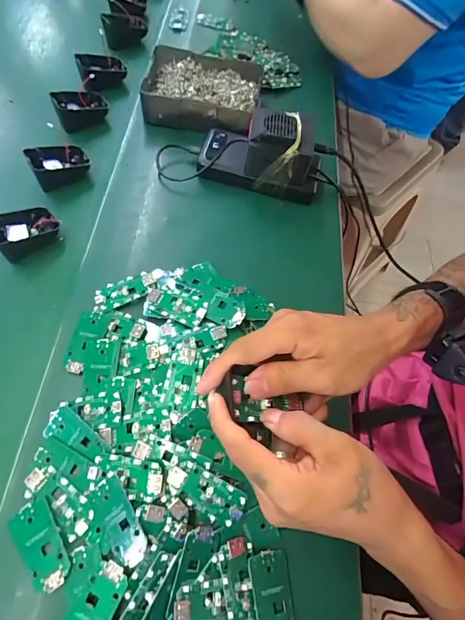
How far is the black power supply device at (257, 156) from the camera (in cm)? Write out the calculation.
Edge pixels: (197, 159), (319, 159)
Physical size ≈ 15.2 cm
Size in pixels = 319 − 197 = 122 px
Focal length ≈ 370 px
Distance from the camera = focal length × physical size ÷ size in pixels = 370 × 15.2 ÷ 122 = 46.1 cm
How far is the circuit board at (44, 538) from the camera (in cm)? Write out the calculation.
Edge pixels: (23, 505), (59, 588)
Physical size ≈ 6.9 cm
Size in pixels = √((59 − 23)² + (588 − 505)²) = 90 px
Distance from the camera = focal length × physical size ÷ size in pixels = 370 × 6.9 ÷ 90 = 28.4 cm
